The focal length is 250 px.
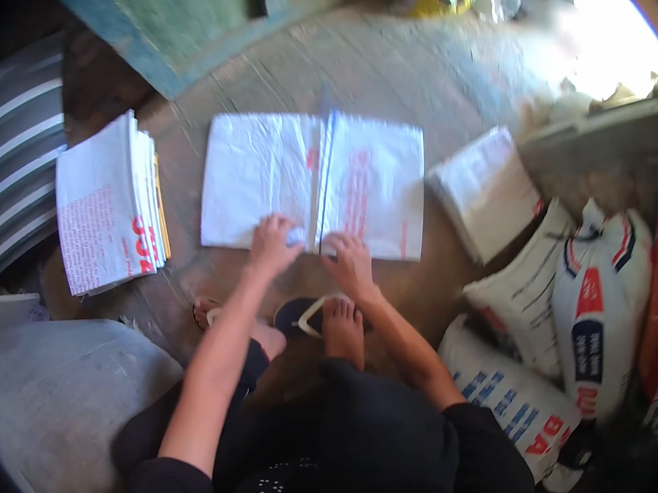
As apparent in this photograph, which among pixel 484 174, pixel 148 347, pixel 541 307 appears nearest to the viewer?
pixel 541 307

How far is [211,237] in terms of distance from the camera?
0.556m

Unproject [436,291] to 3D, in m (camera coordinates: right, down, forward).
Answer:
(0.288, 0.120, 0.623)

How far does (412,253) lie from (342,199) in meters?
0.213

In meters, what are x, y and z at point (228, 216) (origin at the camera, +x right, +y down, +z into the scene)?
(-0.235, -0.071, 0.558)

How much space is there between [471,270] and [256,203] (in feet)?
1.882

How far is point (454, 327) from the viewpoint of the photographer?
595 mm

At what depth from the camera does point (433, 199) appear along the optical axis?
0.601m

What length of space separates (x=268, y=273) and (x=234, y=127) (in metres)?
0.373

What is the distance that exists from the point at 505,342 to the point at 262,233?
627 millimetres

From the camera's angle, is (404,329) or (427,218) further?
(427,218)

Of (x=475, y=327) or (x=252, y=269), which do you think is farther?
(x=475, y=327)

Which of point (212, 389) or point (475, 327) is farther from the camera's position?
point (475, 327)

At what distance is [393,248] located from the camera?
23.34 inches

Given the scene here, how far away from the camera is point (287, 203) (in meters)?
0.573

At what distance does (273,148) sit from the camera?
21.87 inches

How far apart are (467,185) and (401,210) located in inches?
7.51

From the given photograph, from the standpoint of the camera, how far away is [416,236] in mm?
596

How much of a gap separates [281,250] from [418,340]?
31.1cm

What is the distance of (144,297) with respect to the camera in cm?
55.8

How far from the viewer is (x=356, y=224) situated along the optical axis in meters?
0.595

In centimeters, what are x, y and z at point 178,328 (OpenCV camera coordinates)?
(-40.5, 22.0, 56.6)

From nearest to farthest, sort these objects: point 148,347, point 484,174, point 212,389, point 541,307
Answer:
point 212,389, point 541,307, point 148,347, point 484,174
